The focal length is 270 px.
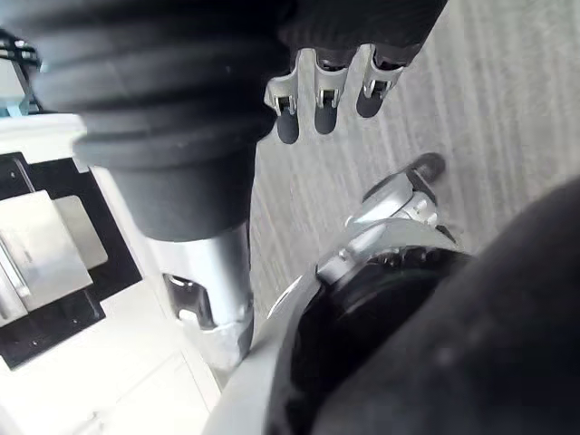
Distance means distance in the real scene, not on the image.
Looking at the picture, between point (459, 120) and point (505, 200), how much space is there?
0.17 metres

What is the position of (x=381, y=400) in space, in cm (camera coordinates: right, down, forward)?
(2.8, 4.9, 7.7)

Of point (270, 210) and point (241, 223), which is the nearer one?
point (241, 223)

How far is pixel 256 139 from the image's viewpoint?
0.06m

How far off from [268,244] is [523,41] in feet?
2.26

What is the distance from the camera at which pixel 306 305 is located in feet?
0.36

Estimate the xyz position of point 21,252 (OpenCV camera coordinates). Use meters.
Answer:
(-0.879, 0.083, 0.909)

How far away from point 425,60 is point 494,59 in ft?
0.34

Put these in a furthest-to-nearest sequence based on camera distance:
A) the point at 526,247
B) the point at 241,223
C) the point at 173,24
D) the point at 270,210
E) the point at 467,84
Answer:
the point at 270,210, the point at 467,84, the point at 526,247, the point at 241,223, the point at 173,24

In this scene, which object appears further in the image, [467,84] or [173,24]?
[467,84]

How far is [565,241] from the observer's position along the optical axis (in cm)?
10.2

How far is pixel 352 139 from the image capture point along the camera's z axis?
608 millimetres

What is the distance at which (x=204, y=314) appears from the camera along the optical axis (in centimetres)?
7.3

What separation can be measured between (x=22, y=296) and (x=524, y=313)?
4.085 feet

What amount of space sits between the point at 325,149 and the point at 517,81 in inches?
13.90

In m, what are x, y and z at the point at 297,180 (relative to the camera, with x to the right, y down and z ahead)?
(0.039, -0.125, 0.725)

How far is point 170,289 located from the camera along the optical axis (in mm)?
73

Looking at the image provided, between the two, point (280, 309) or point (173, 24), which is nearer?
point (173, 24)

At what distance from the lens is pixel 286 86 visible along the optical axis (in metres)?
0.17

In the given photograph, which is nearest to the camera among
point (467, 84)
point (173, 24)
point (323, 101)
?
point (173, 24)

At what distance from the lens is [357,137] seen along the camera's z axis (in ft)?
1.97

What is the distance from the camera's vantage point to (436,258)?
127 millimetres

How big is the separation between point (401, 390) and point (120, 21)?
104 millimetres
